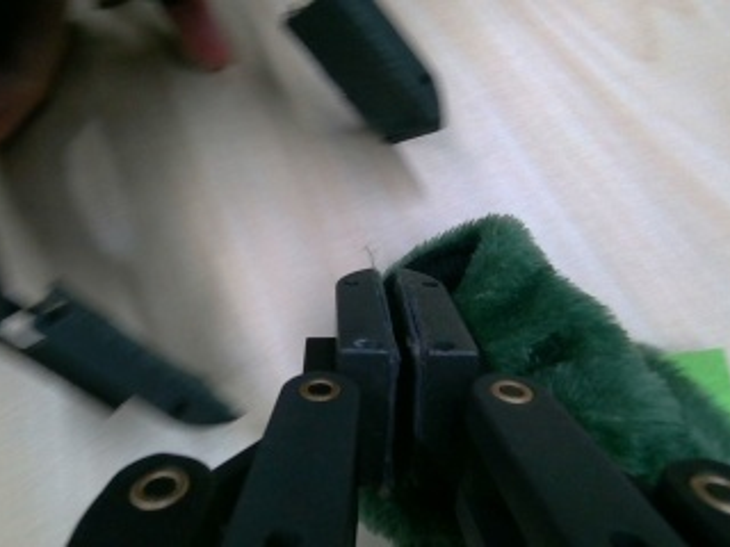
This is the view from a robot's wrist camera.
Distance, the point at 635,413 to the point at 92,254? I need it in m. No need to be exact.
I get 0.13m.
Based on this photo, what's the distance between the point at 135,292 and the point at 270,181? I need it in m. No need to be exact.
approx 0.05m
Give the depth of the point at 368,87 relative to the camera. I need it in m. No need to be exact.
Its depth is about 0.12m.
